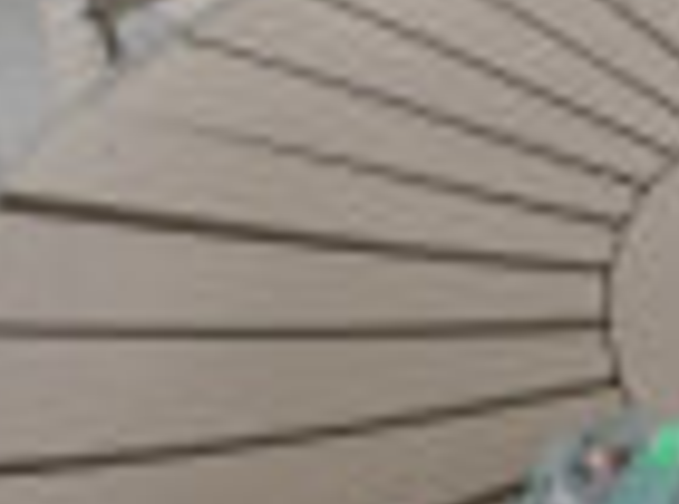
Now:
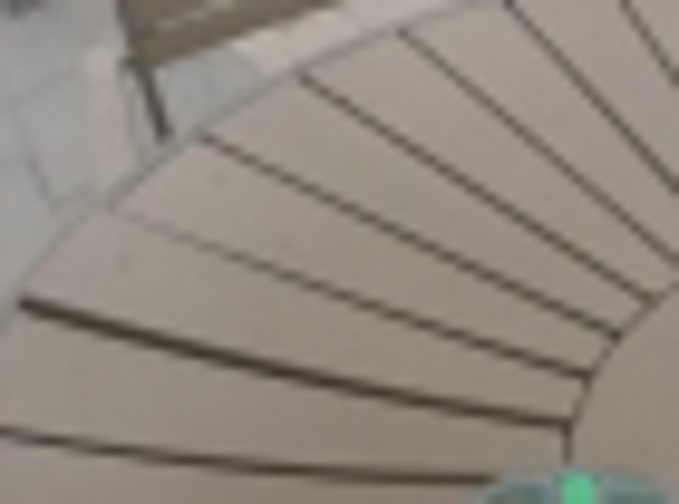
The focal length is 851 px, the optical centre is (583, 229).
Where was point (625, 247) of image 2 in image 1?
[639, 109]
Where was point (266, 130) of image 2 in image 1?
[250, 25]
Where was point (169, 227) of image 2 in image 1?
[152, 117]
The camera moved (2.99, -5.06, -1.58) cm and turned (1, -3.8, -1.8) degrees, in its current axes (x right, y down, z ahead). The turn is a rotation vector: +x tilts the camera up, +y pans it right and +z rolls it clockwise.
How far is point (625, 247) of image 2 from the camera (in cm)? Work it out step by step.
Match in image 1: (639, 109)
Lens distortion: small
Corrected for the turn = (639, 109) rotated by (-1, 3.8, 1.8) degrees = (699, 126)
Shift in y = 126 - 247 = -121 px
Pixels from centre = 126 - 229 = -103 px
Depth = (focal length * move down - pixels from centre * move ahead) / shift = (851 * (-5.06) - (-103) * (-1.58)) / (-121) = (-4306.06 - 162.74) / (-121) = -4468.8 / (-121) = 36.9 cm
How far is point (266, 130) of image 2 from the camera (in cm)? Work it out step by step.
Match in image 1: (250, 25)
Lens distortion: too large to triangulate
Depth ≈ 44.2 cm
